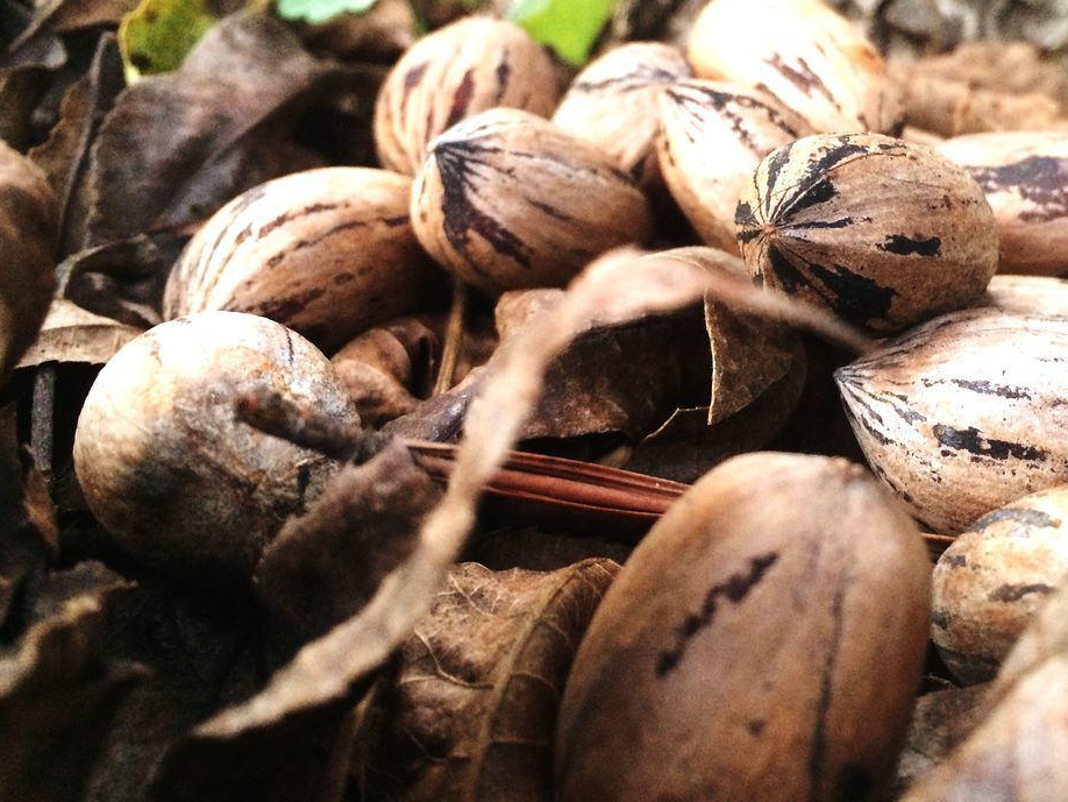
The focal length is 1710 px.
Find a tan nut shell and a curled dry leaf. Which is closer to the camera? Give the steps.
Tan nut shell: at (1036, 398), depth ≈ 16.8 cm
Curled dry leaf: at (478, 467), depth ≈ 13.1 cm
Comparison: 13.1 < 16.8
Closer: curled dry leaf
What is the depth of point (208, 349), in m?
0.161
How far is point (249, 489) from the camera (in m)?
0.156
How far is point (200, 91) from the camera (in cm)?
20.8
